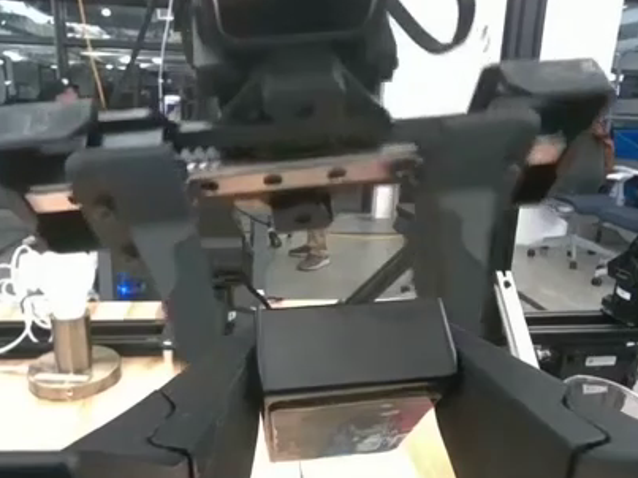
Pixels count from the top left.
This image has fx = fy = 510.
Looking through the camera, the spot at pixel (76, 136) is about 140 millimeters away.
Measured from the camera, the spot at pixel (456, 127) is 145 millimeters away.
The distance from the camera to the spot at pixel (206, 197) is 164 millimeters.
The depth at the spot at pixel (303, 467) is 441 millimeters.
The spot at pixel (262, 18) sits 149 millimeters from the camera.
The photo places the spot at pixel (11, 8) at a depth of 4221 millimeters.
